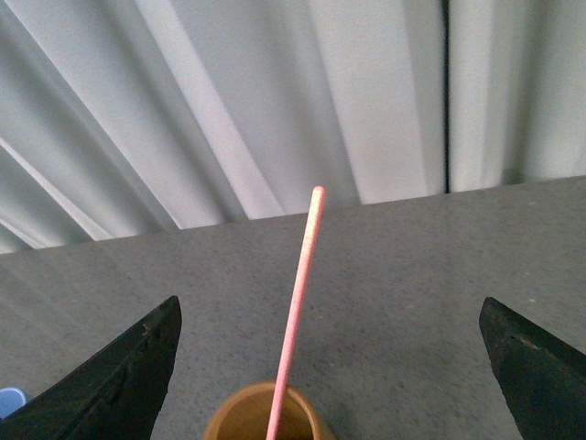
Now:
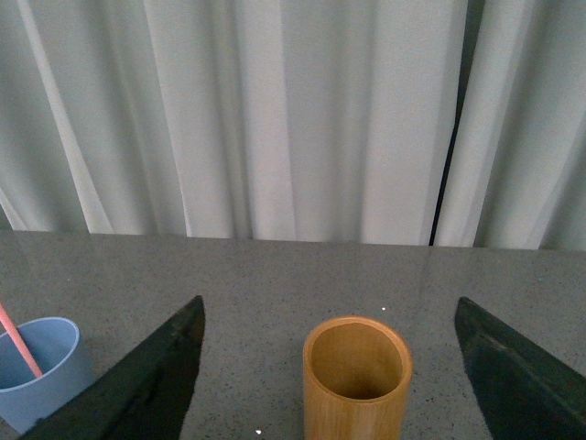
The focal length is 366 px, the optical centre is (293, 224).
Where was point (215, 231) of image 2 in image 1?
[203, 219]
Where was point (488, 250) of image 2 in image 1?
[520, 188]
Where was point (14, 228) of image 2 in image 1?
[34, 248]
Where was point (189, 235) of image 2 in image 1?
[180, 227]
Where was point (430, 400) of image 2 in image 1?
[414, 422]
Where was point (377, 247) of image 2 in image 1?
[377, 208]
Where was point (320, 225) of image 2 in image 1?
[306, 194]
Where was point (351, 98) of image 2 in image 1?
[292, 40]
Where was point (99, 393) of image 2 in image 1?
on the gripper
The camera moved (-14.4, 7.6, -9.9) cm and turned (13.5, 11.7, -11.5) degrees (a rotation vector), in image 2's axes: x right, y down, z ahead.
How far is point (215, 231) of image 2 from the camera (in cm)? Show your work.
In image 1: (203, 219)
Lens distortion: small
Without the rotation = (203, 219) rotated by (-13.5, -11.7, 11.5) degrees = (110, 281)
Shift in x = 110 - 215 = -105 px
Pixels from centre = 110 - 293 = -183 px
Depth = (focal length · move right - pixels from centre · move ahead) / shift = (366 · (-14.4) - (-183) · (-9.9)) / (-105) = (-5270.4 - 1811.7) / (-105) = -7082.1 / (-105) = 67.4 cm
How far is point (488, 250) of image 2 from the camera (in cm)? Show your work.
In image 1: (520, 188)
Lens distortion: small
Without the rotation = (520, 188) rotated by (-13.5, -11.7, 11.5) degrees = (424, 309)
Shift in x = 424 - 488 = -64 px
Pixels from centre = 424 - 293 = 131 px
Depth = (focal length · move right - pixels from centre · move ahead) / shift = (366 · (-14.4) - 131 · (-9.9)) / (-64) = (-5270.4 - (-1296.9)) / (-64) = -3973.5 / (-64) = 62.1 cm
